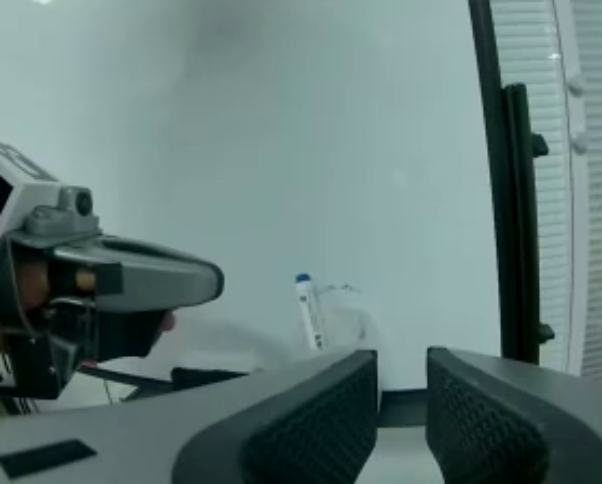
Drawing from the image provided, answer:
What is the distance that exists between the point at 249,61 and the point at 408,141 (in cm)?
18.4

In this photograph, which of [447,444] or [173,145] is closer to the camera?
[447,444]

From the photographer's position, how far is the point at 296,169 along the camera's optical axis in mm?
326

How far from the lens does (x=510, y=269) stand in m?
0.27

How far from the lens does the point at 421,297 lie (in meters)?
0.32

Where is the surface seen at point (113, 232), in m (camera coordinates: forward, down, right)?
(0.437, -0.006, -0.249)

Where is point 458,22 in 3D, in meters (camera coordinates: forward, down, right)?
(0.232, -0.203, 0.134)

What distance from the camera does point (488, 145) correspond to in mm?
253

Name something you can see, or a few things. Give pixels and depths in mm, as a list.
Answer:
- marker (305, 310): 354 mm

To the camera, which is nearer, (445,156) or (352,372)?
(352,372)

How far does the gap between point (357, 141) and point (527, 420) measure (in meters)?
0.28

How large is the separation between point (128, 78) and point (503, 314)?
0.51 m

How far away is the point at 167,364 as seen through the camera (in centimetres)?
46.7

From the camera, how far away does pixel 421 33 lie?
248 millimetres

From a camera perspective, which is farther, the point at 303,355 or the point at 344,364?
the point at 303,355

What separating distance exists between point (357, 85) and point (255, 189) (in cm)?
14.8

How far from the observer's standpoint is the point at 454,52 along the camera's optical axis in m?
0.24

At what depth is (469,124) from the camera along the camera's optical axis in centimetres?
25.5
